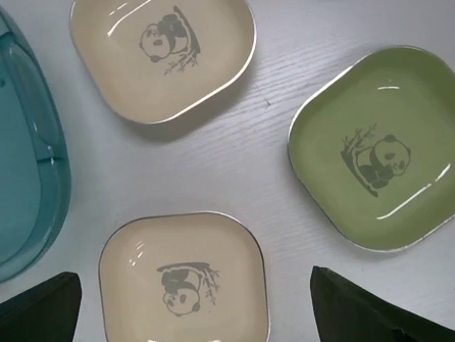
The axial distance from the jaws to the beige plate seen at (x=162, y=44) is 284 millimetres.
The side of the gripper that the beige plate seen at (x=162, y=44) is on is the left.
